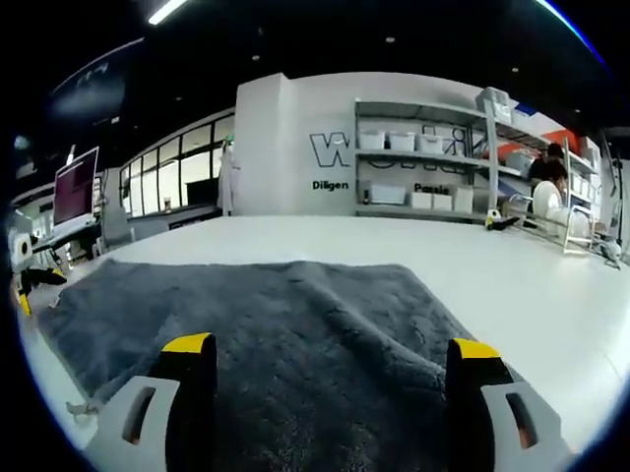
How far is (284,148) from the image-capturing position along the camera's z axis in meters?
2.484

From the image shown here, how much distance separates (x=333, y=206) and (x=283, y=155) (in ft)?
3.115

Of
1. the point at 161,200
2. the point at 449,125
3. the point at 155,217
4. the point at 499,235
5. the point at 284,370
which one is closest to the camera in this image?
the point at 284,370

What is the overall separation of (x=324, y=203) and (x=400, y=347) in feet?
8.636

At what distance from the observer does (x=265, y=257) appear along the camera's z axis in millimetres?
417

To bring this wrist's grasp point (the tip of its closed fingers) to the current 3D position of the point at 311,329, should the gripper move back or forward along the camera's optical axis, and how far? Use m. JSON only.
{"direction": "forward", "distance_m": 0.059}

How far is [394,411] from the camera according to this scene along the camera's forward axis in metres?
0.095

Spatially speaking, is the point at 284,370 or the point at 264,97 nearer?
the point at 284,370

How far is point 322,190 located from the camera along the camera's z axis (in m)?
2.650

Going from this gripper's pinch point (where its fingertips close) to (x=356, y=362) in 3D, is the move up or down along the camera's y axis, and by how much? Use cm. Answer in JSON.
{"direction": "down", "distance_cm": 3.5}

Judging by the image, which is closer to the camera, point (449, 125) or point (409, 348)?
point (409, 348)

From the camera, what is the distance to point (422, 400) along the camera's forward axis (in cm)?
9.5

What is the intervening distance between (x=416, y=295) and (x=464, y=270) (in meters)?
0.164

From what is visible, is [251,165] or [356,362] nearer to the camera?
[356,362]

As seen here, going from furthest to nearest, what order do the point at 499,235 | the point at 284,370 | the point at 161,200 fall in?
the point at 161,200 → the point at 499,235 → the point at 284,370

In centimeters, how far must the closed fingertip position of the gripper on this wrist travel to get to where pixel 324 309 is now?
8.5

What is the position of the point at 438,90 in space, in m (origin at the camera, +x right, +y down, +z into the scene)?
(1.509, -2.112, 1.934)

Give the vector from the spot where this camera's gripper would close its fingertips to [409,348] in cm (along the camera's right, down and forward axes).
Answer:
(5.9, 3.2, 2.5)

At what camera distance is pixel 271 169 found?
2498 millimetres

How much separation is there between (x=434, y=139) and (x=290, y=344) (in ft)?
7.740

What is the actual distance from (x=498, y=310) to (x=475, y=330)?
0.219 ft

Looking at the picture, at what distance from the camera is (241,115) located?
2.340 meters

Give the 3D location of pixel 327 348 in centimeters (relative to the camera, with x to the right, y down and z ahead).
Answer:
(0.0, 8.7, 16.2)

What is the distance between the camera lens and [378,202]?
221.9 centimetres

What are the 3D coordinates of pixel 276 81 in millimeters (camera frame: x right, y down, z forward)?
(-696, -2253, 2116)

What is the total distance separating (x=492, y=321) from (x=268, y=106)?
118.77 inches

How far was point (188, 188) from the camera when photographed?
11.697 feet
